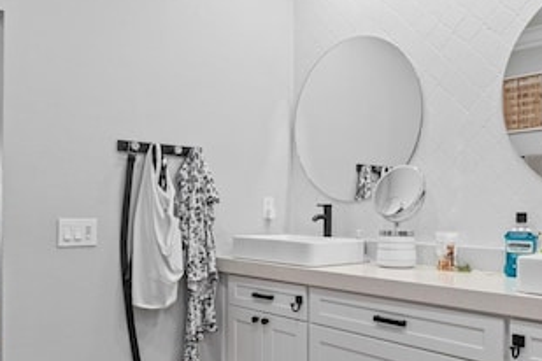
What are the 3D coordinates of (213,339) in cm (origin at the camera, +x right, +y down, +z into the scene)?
(-31, 86, 293)

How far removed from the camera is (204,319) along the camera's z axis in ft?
9.16

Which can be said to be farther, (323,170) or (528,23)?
(323,170)

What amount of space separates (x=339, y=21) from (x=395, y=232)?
1.31 m

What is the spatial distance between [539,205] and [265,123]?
1598mm

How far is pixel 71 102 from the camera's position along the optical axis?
8.08 feet

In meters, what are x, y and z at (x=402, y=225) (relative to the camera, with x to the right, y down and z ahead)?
(0.67, 0.23, 2.70)

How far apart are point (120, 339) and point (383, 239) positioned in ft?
4.35

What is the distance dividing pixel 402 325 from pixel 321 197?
4.01 ft

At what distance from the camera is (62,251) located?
2.42 metres

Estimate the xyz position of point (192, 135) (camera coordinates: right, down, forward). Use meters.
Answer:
(-0.41, -0.23, 2.88)

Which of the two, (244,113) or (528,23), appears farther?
(244,113)

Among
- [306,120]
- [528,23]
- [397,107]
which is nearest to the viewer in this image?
[528,23]

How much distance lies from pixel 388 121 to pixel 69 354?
6.18 feet

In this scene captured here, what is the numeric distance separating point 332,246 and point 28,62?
1.53m

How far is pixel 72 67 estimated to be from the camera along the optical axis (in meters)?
2.48

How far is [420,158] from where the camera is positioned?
266 cm

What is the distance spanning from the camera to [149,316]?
8.83 feet

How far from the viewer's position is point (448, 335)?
188 centimetres

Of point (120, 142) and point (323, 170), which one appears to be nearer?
point (120, 142)

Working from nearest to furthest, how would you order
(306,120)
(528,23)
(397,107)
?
(528,23) → (397,107) → (306,120)

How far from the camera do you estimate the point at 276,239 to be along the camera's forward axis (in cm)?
265

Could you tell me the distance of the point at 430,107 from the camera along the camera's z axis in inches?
103
